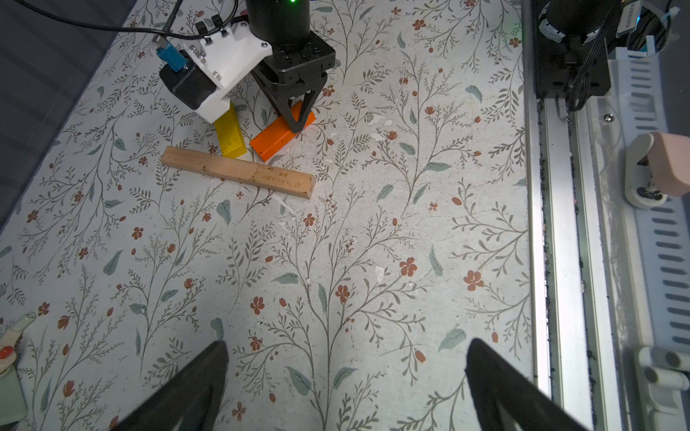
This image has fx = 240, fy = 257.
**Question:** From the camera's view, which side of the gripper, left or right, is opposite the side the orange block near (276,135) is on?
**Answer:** right

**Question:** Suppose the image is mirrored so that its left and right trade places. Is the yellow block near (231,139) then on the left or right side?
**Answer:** right

